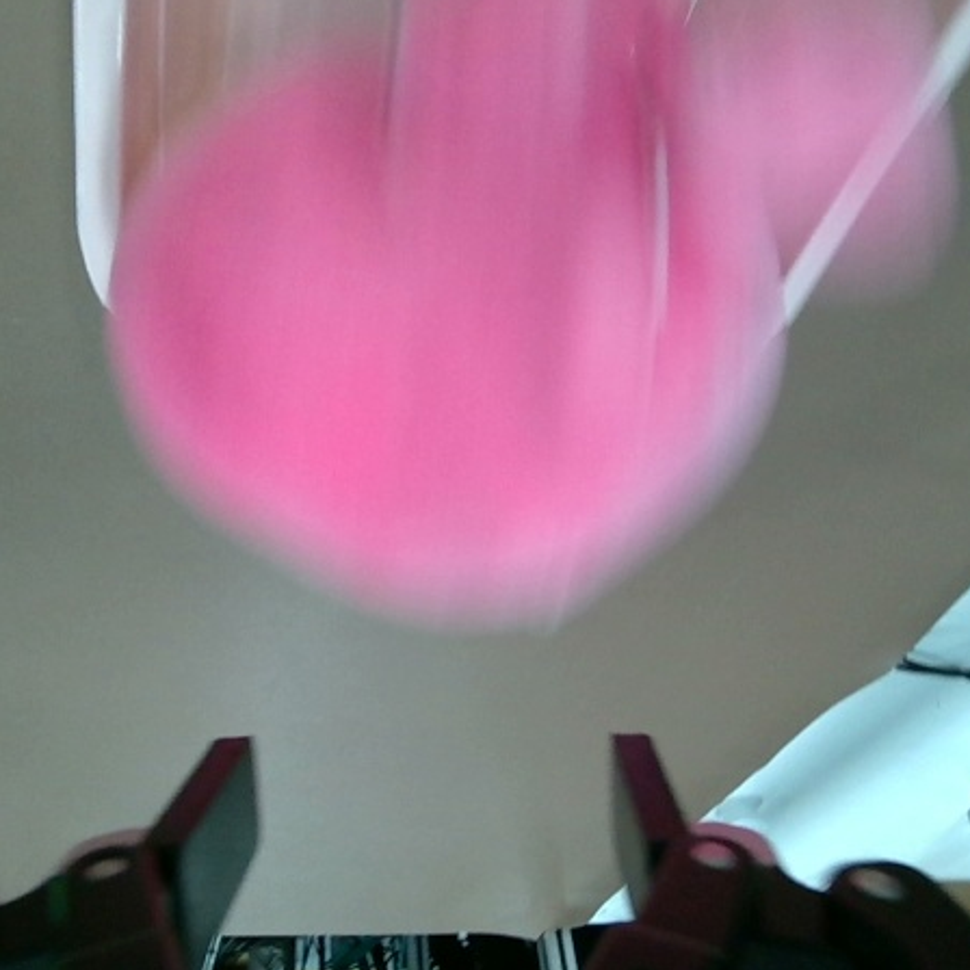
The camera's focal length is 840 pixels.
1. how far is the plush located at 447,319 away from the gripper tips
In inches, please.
6.4 inches
